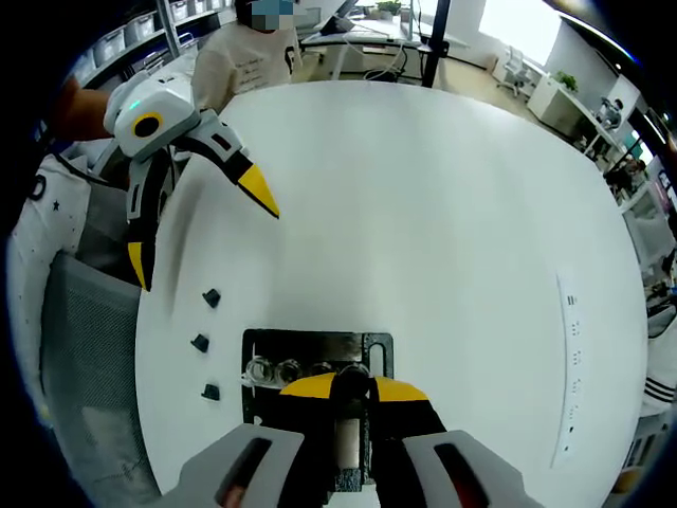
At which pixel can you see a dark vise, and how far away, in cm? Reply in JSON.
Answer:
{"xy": [317, 343], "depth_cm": 15.3}

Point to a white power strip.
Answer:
[571,359]

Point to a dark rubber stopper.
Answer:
(353, 378)

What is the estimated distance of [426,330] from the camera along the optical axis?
19.7cm

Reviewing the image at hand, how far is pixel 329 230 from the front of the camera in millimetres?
233

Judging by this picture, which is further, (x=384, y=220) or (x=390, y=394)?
(x=384, y=220)

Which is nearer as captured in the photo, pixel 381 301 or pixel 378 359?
pixel 378 359

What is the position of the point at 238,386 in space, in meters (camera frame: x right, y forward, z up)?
(-0.106, 0.177, -0.115)

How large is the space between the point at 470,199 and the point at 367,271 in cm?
17.0

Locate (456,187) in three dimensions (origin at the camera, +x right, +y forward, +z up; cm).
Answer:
(14.2, 25.7, 10.5)

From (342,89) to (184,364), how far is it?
52.7cm

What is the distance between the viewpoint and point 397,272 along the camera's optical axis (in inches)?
8.55

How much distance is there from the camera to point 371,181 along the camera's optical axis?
10.10 inches

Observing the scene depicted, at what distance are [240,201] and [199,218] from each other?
63 millimetres

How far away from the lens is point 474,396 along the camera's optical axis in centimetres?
17.2

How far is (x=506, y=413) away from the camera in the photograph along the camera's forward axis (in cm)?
16.1

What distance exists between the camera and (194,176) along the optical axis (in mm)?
272

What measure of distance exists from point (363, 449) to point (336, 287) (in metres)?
0.152

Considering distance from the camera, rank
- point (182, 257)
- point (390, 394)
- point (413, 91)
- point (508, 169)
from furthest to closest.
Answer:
point (413, 91)
point (508, 169)
point (182, 257)
point (390, 394)

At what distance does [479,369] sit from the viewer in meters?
0.182
